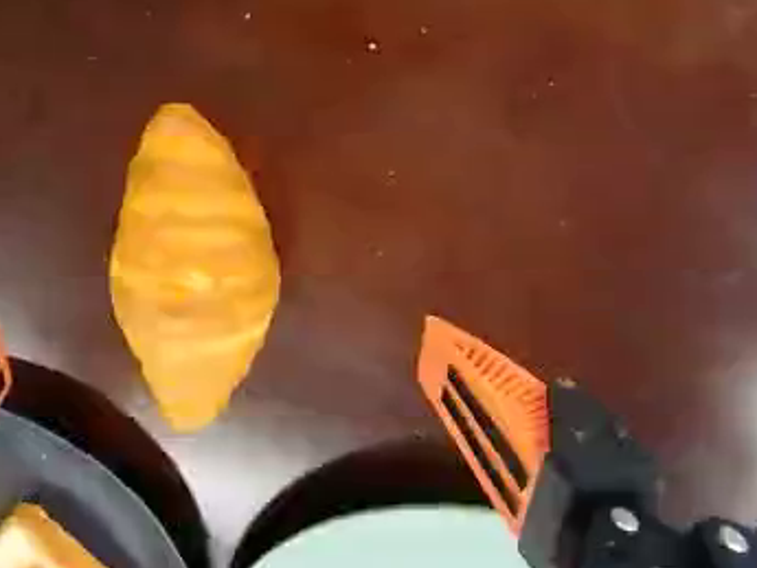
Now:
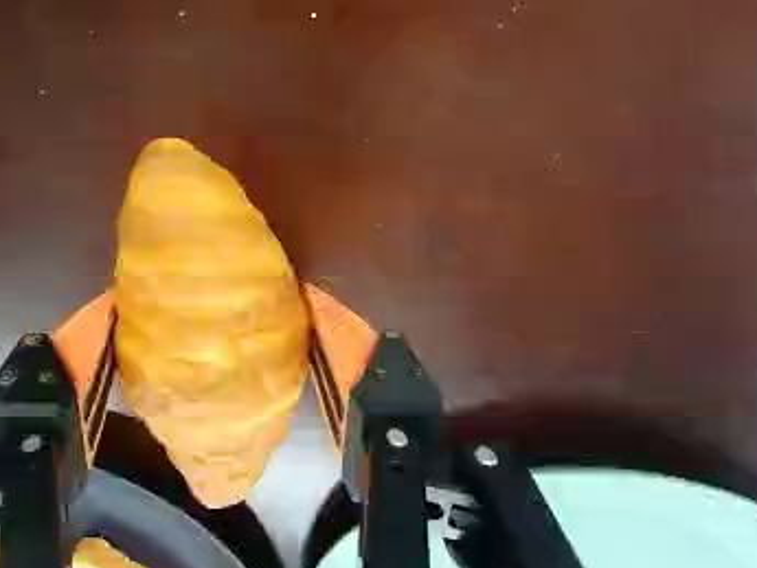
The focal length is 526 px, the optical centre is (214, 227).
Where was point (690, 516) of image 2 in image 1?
out of view
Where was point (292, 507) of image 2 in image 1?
[232, 499]
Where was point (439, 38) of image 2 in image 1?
[477, 94]
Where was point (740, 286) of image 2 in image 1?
[688, 375]
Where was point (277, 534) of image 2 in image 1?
[209, 524]
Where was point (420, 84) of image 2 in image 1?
[450, 132]
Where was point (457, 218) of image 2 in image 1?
[454, 262]
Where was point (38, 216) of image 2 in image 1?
[53, 177]
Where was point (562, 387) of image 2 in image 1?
hidden
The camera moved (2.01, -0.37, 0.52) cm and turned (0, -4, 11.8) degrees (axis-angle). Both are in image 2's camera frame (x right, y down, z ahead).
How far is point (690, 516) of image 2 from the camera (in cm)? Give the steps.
Match in image 1: out of view, so can't triangulate
Depth by eye: about 20.9 cm
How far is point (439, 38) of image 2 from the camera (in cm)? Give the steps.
Match in image 1: (477, 94)
Lens distortion: small
With the camera's turn undone = (477, 94) rotated by (0, 4, -11.8) degrees = (490, 32)
Shift in x = 490 - 439 = 51 px
Pixels from centre = 490 - 214 = 276 px
Depth = (focal length * move right - pixels from centre * move ahead) / shift = (526 * 2.01 - 276 * 0.52) / 51 = (1057.26 - 143.52) / 51 = 913.74 / 51 = 17.9 cm
